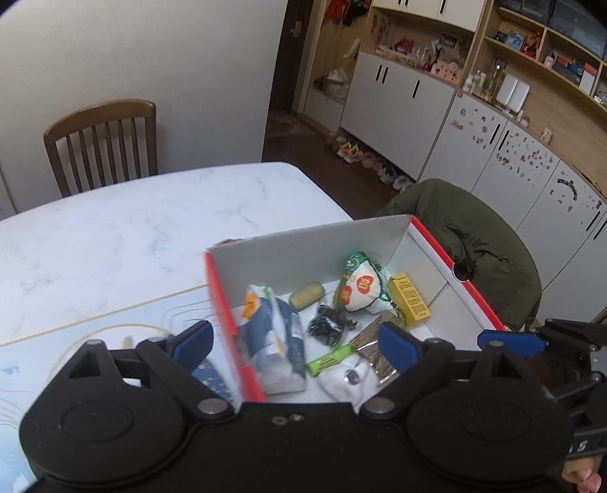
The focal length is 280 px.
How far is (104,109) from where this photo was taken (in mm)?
714

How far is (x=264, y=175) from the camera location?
1.841 feet

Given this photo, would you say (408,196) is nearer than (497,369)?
No

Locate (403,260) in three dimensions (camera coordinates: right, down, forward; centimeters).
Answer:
(15.5, 0.3, 40.0)

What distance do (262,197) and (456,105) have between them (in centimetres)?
169.7

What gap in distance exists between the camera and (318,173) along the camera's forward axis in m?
2.104

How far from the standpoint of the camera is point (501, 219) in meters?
0.586

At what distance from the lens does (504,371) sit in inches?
2.72

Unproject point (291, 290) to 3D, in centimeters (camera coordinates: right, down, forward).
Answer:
(-1.0, 4.1, 36.9)

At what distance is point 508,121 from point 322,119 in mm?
1867

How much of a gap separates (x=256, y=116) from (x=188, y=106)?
0.335 m

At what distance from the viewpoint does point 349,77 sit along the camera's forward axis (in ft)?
7.356

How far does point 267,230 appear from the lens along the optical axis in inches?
17.82

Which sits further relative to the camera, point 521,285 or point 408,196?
point 408,196

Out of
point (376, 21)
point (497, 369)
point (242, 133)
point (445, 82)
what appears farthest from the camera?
point (376, 21)

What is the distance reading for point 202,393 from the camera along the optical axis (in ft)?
0.212

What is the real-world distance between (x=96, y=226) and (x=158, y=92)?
802 mm
